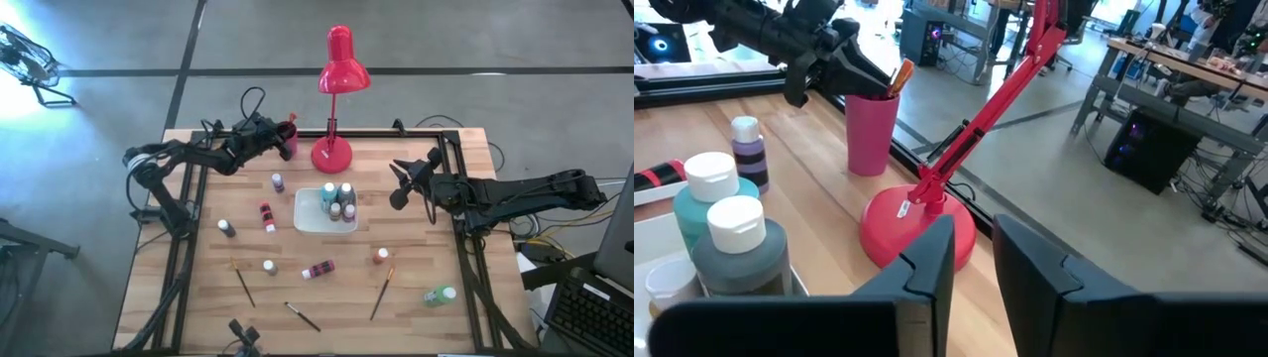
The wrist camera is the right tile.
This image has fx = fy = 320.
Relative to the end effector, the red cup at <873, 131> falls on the left.
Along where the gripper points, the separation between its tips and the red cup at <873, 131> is 0.346 metres.
